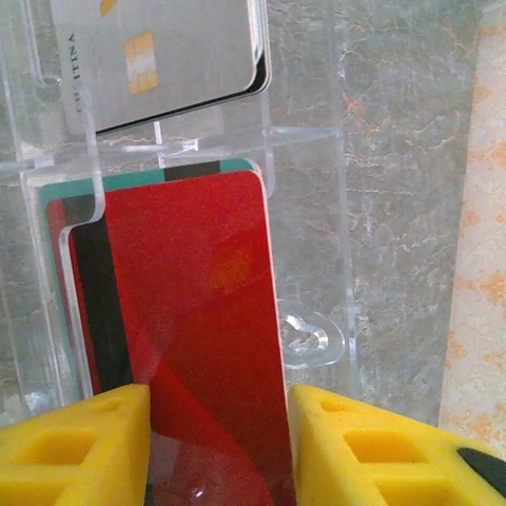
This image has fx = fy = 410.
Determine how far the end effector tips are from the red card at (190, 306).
roughly 2.6 cm
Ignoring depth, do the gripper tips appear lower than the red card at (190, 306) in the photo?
yes
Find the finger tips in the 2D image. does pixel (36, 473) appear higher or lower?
lower
